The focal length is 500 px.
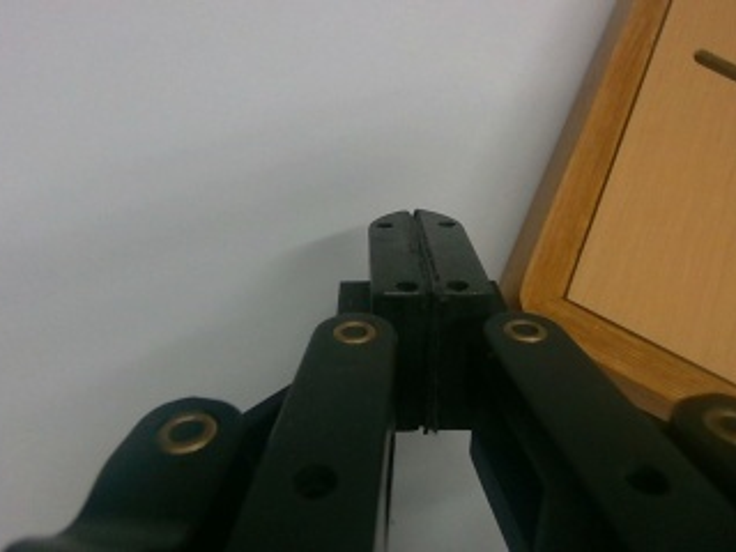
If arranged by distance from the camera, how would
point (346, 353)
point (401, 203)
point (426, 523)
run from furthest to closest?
point (401, 203) → point (426, 523) → point (346, 353)

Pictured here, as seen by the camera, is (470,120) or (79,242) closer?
(79,242)

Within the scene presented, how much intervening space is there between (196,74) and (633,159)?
10.8cm

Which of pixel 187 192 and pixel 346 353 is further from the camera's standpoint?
pixel 187 192

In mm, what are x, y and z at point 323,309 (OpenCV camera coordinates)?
(-10, 7, 110)

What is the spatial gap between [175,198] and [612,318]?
3.84 inches

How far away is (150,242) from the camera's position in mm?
110

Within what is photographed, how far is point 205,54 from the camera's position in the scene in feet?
0.424

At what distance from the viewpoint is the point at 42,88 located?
0.394 ft

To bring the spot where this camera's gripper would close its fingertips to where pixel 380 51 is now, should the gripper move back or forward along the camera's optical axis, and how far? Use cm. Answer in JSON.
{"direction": "forward", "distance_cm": 2.9}

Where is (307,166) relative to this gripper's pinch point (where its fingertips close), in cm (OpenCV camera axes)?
(-2.2, -2.2, 1.4)

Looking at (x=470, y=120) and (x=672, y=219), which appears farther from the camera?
(x=470, y=120)

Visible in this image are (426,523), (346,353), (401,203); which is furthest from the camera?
(401,203)

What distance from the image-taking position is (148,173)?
11.6 cm

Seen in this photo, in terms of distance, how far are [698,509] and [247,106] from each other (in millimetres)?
119

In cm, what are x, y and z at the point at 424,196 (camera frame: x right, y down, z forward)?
(1.4, -2.0, 12.3)

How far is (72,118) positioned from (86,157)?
0.038 ft

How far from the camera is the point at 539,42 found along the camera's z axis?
0.146m

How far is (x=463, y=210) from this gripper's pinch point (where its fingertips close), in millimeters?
25

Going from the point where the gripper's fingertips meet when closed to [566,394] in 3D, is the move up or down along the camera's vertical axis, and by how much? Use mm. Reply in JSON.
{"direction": "down", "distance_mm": 20}

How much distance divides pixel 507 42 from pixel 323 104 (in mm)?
60

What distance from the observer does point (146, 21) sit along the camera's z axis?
13.0 centimetres

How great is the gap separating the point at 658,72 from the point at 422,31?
6.3cm

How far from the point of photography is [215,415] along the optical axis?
64 millimetres

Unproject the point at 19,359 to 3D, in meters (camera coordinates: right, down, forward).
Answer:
(-0.068, 0.016, 0.098)

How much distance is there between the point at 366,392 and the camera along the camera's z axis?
0.065 meters

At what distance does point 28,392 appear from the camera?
9.7 cm
